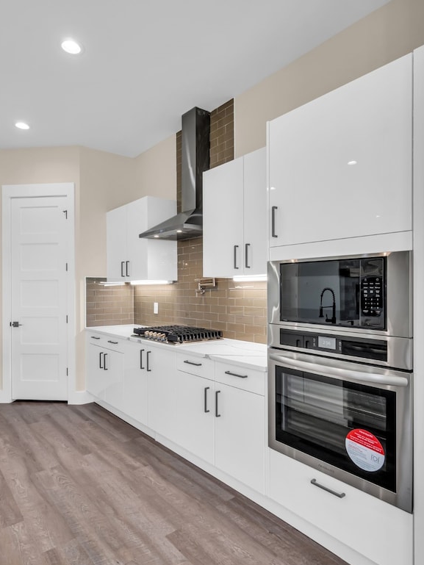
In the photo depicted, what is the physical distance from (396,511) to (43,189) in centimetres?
451

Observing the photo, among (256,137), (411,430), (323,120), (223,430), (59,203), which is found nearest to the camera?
(411,430)

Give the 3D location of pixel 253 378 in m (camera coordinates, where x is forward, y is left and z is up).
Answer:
(2.29, -0.25, -0.57)

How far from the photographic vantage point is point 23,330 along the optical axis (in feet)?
14.9

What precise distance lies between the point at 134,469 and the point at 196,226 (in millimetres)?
1996

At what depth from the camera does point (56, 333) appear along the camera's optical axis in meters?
4.51

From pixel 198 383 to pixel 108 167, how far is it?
3.17m

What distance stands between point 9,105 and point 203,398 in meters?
3.13

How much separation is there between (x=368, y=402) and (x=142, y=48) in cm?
268

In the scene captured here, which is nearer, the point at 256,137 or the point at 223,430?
the point at 223,430

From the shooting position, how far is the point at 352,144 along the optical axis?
1.81 metres

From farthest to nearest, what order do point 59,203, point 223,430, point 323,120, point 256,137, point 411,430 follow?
point 59,203 > point 256,137 > point 223,430 > point 323,120 > point 411,430

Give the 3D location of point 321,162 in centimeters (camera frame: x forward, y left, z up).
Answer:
(194, -55, 61)

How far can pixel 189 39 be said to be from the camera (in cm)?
261

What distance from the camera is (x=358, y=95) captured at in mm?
1786

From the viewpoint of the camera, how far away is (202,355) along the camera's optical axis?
2.67 meters

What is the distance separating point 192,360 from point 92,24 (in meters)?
2.33

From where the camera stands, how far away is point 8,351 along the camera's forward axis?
451cm

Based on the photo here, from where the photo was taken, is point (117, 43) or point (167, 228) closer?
point (117, 43)

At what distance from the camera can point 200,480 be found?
8.74 ft

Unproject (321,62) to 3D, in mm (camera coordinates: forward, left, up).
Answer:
(2658, -749, 1502)

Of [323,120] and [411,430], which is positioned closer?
[411,430]

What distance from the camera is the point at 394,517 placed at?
1598 mm
